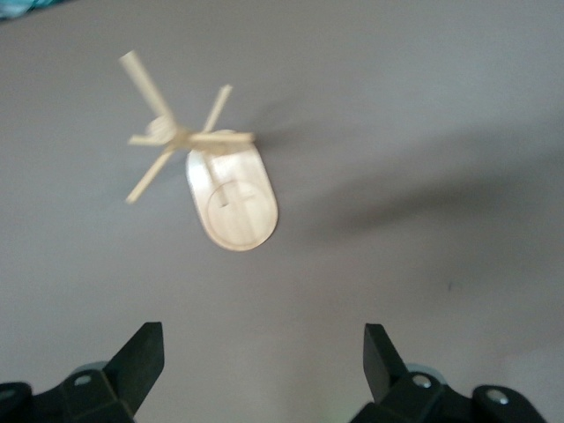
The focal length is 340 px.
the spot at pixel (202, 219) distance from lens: 63 cm.
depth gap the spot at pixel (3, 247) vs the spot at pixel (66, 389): 53 cm.
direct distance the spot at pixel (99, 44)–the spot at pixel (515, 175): 78 cm.
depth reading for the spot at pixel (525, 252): 64 cm.
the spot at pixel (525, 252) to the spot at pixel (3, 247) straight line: 98 cm.
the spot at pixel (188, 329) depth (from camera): 66 cm.
